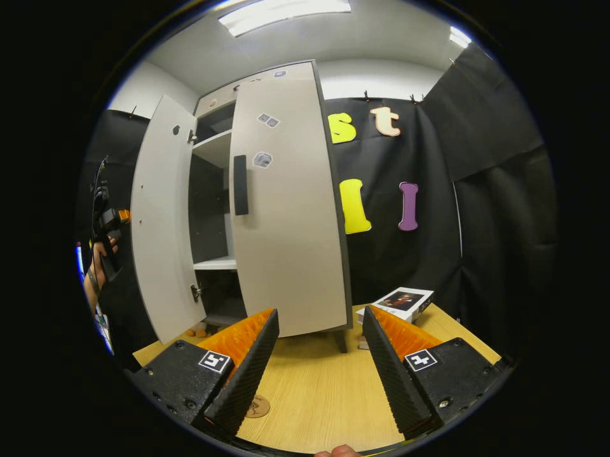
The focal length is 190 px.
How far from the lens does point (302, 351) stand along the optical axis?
449mm

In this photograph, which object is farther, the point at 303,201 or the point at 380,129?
the point at 380,129

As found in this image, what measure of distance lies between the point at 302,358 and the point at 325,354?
0.068m

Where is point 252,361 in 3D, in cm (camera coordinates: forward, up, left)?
(7.4, -7.8, 3.0)

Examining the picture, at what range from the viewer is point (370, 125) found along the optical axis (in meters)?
0.843

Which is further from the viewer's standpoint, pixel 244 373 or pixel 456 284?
pixel 456 284

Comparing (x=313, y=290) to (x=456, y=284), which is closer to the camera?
(x=313, y=290)

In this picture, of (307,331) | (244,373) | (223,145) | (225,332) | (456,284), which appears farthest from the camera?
(456,284)

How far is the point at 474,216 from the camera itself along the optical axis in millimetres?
661

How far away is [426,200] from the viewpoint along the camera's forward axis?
0.820m

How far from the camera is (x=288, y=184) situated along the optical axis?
38.2 centimetres

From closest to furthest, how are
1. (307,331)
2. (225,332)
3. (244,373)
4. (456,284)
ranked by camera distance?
(244,373) → (225,332) → (307,331) → (456,284)

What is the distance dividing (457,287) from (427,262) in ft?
1.038

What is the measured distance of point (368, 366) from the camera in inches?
12.72

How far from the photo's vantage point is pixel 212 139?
483mm

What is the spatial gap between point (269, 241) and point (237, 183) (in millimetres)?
151

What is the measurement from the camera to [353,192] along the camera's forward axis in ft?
2.833

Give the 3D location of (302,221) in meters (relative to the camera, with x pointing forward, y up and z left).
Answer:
(0.380, 0.016, 0.004)

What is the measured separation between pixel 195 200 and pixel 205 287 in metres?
0.340

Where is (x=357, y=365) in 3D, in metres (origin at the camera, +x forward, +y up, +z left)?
(0.338, -0.382, -0.124)

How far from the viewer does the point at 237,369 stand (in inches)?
2.40

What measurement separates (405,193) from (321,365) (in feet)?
2.907

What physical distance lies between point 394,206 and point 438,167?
0.398 meters
